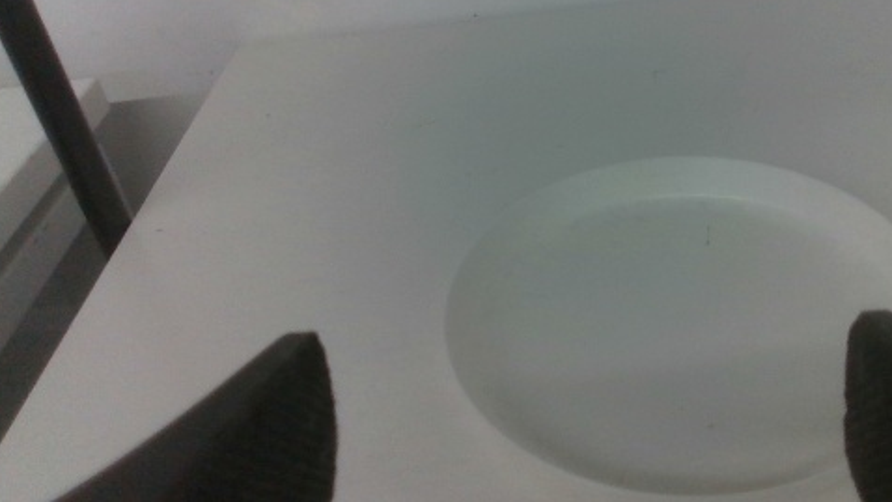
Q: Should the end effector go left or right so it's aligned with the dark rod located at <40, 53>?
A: left
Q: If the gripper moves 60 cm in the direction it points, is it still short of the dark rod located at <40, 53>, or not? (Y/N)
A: N
